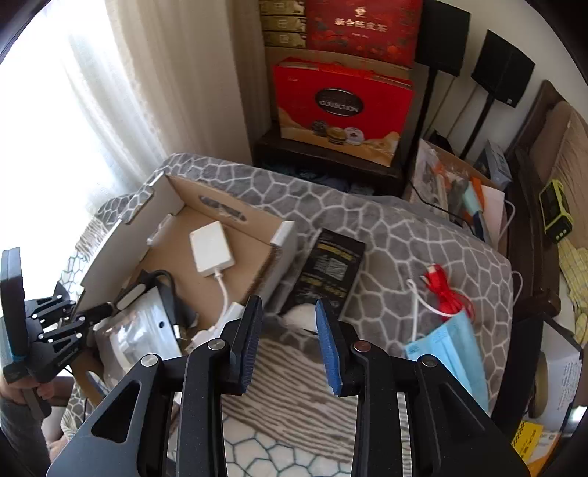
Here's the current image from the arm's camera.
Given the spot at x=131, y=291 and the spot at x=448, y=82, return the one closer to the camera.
spot at x=131, y=291
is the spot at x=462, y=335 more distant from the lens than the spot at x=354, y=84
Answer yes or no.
No
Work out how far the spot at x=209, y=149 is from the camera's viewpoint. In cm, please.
47.8
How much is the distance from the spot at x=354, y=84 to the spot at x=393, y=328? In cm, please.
47.4
